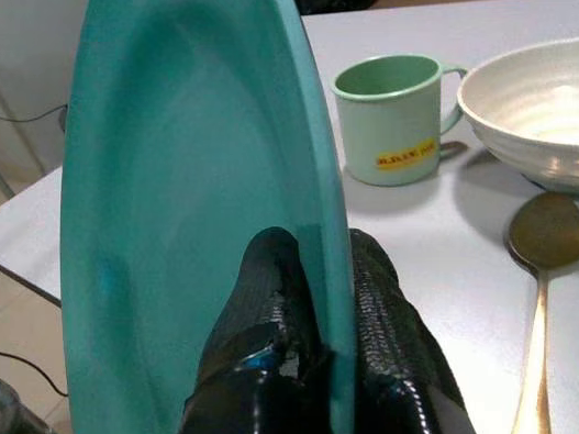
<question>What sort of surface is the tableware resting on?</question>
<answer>A white tabletop</answer>
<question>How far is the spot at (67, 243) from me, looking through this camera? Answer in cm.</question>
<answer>20.3 centimeters.</answer>
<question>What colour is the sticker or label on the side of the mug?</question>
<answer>Yellow</answer>
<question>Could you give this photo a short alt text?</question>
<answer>A black gripper holds up a plate by its edge, with a mug, a bowl and a spoon on the table behind it.</answer>
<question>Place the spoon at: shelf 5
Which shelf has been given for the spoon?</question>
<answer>Shelf 5</answer>
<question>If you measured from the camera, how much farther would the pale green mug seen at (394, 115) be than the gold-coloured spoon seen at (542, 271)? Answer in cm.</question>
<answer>6.5 centimeters.</answer>
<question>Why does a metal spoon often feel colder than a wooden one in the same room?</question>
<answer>Metal conducts heat away from your hand faster than wood does.</answer>
